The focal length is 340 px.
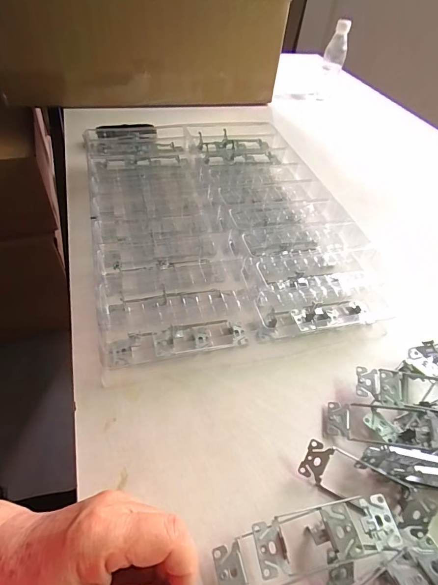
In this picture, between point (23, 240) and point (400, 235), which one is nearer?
point (400, 235)

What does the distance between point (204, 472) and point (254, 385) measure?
96 millimetres

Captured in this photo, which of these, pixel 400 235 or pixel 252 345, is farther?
pixel 400 235

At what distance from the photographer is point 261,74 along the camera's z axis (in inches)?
32.24

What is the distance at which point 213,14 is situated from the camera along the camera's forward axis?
1.848ft

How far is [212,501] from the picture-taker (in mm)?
282

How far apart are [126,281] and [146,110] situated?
1.787ft

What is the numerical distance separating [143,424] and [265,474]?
12.0 cm

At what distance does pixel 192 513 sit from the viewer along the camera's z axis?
0.274m

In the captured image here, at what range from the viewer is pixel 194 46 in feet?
2.029

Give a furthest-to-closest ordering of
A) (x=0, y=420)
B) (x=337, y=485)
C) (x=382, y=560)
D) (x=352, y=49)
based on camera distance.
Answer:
(x=0, y=420), (x=352, y=49), (x=337, y=485), (x=382, y=560)

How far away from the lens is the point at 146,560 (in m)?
0.200

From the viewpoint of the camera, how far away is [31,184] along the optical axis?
2.584 feet

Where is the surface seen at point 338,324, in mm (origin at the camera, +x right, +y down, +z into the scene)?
(144, 39, 410)

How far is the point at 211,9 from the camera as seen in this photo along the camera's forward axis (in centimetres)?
54.7

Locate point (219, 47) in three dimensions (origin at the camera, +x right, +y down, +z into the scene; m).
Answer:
(0.000, -0.476, 0.662)

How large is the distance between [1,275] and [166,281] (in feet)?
2.742

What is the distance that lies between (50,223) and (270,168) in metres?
0.627

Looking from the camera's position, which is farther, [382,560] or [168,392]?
[168,392]

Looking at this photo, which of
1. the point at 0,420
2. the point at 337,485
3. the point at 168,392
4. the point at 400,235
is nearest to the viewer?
the point at 337,485

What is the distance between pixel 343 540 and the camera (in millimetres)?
250

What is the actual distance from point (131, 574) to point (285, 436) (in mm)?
163

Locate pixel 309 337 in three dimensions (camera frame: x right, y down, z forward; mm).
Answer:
(106, 53, 397)
